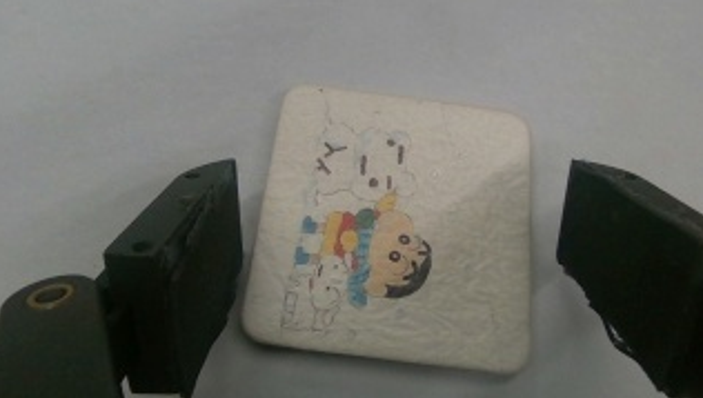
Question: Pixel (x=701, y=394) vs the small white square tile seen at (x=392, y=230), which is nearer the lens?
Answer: pixel (x=701, y=394)

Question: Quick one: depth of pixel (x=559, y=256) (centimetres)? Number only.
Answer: 10.5

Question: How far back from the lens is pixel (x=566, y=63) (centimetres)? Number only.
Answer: 12.3

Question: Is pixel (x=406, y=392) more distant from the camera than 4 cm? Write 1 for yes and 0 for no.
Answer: 1

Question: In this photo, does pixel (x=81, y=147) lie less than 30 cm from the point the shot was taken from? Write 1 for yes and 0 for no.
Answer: 1

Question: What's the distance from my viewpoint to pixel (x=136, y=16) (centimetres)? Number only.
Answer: 12.3

